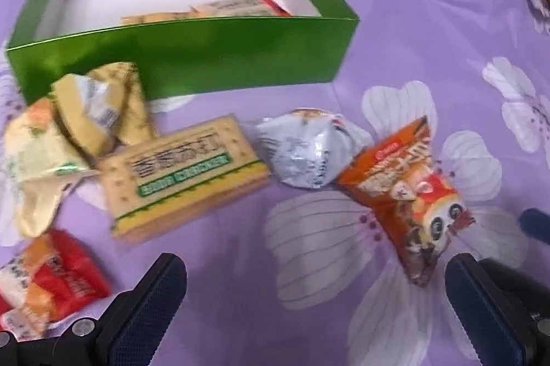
Would the red packet seen at x=39, y=283 need a longer hook than the cracker pack to pull it in to the camera? Answer in JSON.
Answer:
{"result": "no"}
Moving your eyes downward from the top of the picture, which do you hit first: the silver packet seen at x=306, y=148 or the red packet seen at x=39, y=283? Answer in JSON.
Answer:
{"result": "the silver packet"}
Plotting raw top-origin pixel (x, y) centers on a standard y-up chart, which point sits nearer the chart's top, the cracker pack or the red packet seen at x=39, y=283? Answer in JSON.
Answer:
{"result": "the red packet"}
If the image is turned a quarter turn clockwise, does the cracker pack end up lower or higher than the red packet seen at x=39, y=283? Answer in JSON.
Answer:
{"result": "lower"}
Which way, left or right in the camera view, would the red packet seen at x=39, y=283 need to slide to close the horizontal gap with the cracker pack? Answer in JSON.
Answer:
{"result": "right"}
Would the purple flowered cloth seen at x=429, y=49 have to move rightward in the picture to reach its centre? Answer in JSON.
Answer:
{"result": "no"}
